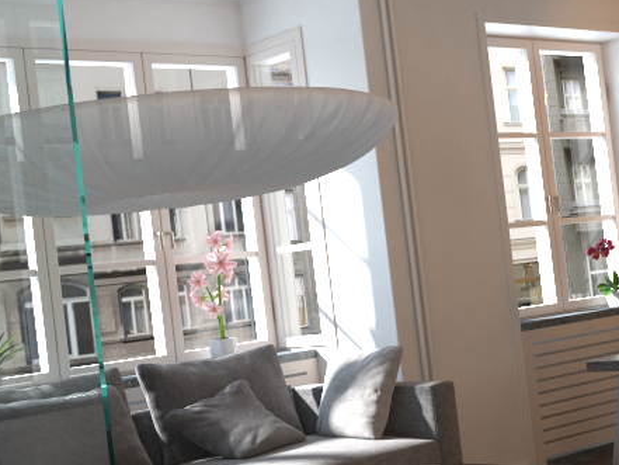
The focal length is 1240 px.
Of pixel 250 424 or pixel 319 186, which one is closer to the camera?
pixel 250 424

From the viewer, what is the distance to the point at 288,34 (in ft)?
22.0

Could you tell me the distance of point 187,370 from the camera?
581 centimetres

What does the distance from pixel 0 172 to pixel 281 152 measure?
1.35 m

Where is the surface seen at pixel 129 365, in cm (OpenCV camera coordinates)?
(-92, 68, 629)

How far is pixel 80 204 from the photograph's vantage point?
5.98 ft

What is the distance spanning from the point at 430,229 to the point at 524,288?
45.8 m

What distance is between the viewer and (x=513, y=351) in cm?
680

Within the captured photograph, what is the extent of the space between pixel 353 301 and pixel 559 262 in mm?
1672

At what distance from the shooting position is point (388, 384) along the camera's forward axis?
5.64 m

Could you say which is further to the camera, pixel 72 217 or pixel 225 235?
pixel 225 235

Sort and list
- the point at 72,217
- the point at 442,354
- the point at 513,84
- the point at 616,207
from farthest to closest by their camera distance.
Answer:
the point at 513,84 → the point at 616,207 → the point at 442,354 → the point at 72,217

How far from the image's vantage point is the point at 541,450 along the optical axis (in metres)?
6.86

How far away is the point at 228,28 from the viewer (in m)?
6.97

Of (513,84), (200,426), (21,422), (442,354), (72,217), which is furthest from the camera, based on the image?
(513,84)

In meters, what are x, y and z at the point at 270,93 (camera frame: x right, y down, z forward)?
(-0.10, -0.34, 3.09)

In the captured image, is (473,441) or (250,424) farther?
(473,441)

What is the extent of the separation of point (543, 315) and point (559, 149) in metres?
47.1

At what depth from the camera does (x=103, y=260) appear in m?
54.4

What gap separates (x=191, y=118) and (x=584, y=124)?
5282cm

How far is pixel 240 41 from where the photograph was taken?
7021mm

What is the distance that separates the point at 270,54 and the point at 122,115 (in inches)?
155

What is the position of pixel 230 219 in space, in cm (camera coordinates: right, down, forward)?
(-353, -56, 5564)
